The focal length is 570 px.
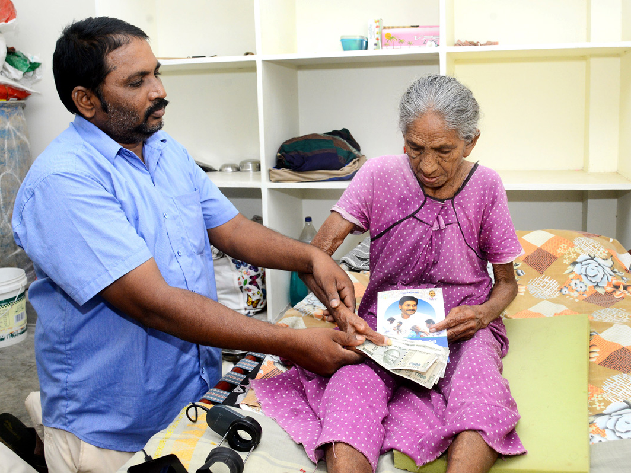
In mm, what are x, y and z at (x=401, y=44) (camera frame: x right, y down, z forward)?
(490, -1088, 3207)

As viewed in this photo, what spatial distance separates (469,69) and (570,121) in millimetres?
713

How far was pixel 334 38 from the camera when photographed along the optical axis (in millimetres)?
3760

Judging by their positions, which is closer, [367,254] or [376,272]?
[376,272]

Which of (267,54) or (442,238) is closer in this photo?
(442,238)

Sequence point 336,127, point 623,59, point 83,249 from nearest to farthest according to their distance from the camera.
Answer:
point 83,249 < point 623,59 < point 336,127

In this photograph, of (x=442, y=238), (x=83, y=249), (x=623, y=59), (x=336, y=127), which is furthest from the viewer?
(x=336, y=127)

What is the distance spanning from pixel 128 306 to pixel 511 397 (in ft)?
3.80

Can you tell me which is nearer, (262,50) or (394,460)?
(394,460)

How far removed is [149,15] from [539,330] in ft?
10.5

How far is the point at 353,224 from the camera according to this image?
7.13 ft

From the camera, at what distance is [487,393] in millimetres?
1636

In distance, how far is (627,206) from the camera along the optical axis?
10.5ft

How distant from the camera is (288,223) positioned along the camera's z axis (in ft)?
12.4

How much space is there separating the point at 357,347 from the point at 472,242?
24.0 inches

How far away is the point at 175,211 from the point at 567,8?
2763 mm

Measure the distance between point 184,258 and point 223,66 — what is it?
203 cm

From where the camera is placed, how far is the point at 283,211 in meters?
3.67

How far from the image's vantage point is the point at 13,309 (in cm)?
370

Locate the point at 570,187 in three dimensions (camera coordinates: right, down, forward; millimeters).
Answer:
(1363, -265, 3006)

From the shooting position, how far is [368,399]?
1667 millimetres

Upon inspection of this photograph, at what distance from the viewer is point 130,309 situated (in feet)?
5.35

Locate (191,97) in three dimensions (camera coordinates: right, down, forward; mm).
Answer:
(-877, -987, 4055)
